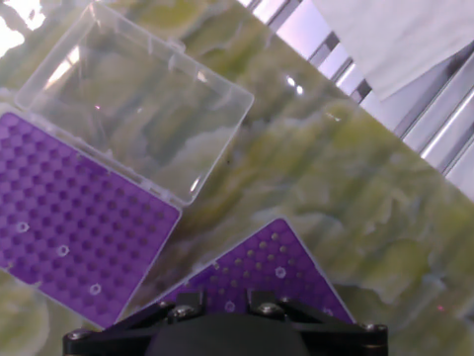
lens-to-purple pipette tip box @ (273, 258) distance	0.265 metres
